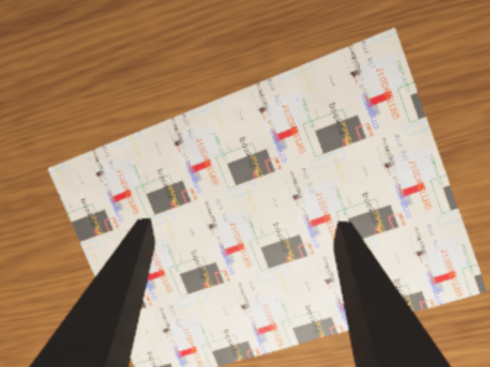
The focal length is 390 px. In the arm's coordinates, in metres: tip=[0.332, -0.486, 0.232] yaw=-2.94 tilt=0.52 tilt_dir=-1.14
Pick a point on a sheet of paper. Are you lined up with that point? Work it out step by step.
Sheet of paper: at (274, 209)
Spot straight below the gripper: (278, 145)
Gap right in the picture ≈ -0.002 m
Gap up in the picture ≈ -0.052 m
Picture right, in the arm's axes = (cos(yaw), sin(yaw)) = (cos(-2.94), sin(-2.94)) = (-0.980, -0.200)
Picture up, in the arm's axes = (-sin(yaw), cos(yaw)) = (0.200, -0.980)
Move = gap right × picture right + gap up × picture up = -0.002 × (-0.980, -0.200) + (-0.052) × (0.200, -0.980) = (-0.008, 0.051) m
Target = tip + move = (0.332, -0.486) + (-0.008, 0.051) = (0.324, -0.435) m
Distance to move = √((-0.008)² + 0.051²) = 0.052 m
Lined up (within 0.02 m)? 0.052 ≥ 0.02, so no
